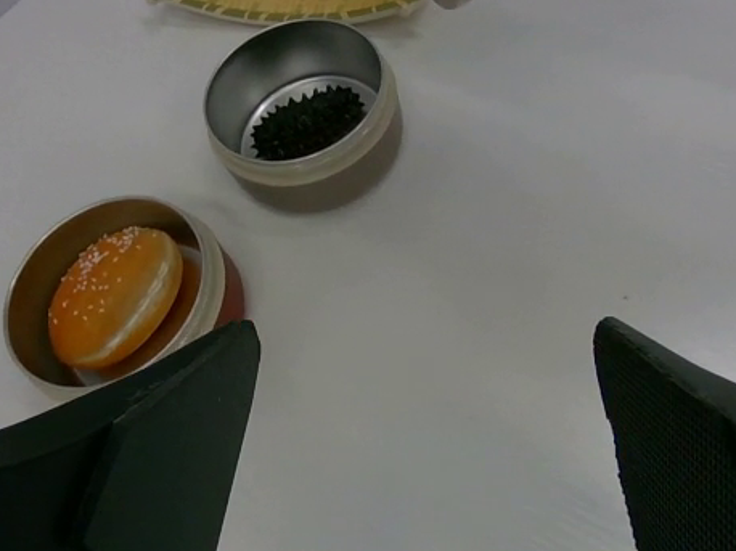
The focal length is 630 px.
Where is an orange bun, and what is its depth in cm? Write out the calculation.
Position in the image: (113, 297)
Edge pixels: (63, 362), (164, 233)
Span in the image = sqrt((164 - 63)**2 + (362 - 233)**2) = 164 px
True span ~ 8.4 cm
Depth = focal length * true span / span in the image = 630 * 8.4 / 164 = 32.3 cm
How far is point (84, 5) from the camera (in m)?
0.506
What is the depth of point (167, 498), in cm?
10.1
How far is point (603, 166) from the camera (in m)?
0.372
